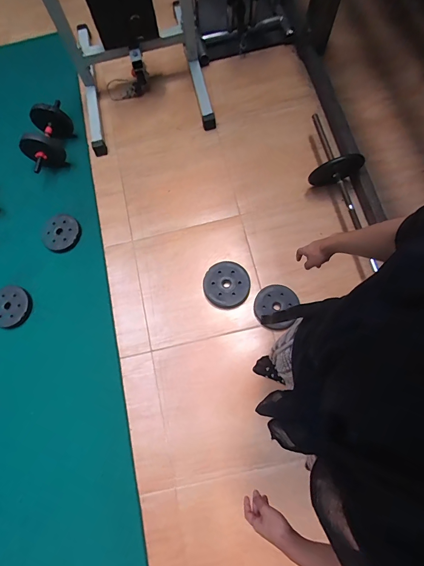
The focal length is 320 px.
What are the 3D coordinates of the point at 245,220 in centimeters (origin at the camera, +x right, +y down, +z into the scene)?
(14.2, -26.7, 139.8)

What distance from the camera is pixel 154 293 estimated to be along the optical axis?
4.357 ft

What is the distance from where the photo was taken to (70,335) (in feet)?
4.097

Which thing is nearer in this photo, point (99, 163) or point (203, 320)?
point (203, 320)

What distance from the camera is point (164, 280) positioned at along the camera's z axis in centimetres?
133.5

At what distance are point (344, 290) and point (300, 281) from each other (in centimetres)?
16.5

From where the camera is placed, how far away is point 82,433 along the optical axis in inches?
45.74

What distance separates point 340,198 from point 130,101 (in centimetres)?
110.4

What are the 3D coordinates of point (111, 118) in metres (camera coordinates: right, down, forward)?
(-0.485, -0.793, 1.548)

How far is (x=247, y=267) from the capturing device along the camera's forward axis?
1321 mm

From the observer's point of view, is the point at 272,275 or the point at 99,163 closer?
the point at 272,275

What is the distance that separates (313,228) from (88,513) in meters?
1.355

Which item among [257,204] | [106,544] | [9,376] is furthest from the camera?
[257,204]

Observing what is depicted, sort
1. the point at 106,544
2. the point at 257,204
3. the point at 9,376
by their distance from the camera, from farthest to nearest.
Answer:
1. the point at 257,204
2. the point at 9,376
3. the point at 106,544

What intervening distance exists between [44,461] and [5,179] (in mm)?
1231

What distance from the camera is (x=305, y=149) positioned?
1.447m

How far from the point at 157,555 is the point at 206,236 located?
3.841 feet

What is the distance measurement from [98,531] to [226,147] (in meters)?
1.599

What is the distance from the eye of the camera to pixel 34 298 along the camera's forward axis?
1300 mm

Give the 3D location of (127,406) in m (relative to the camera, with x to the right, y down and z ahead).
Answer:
(-0.322, 0.469, 1.212)

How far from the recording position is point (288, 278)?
1281 millimetres

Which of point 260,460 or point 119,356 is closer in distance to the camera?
point 260,460

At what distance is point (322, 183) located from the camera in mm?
1337
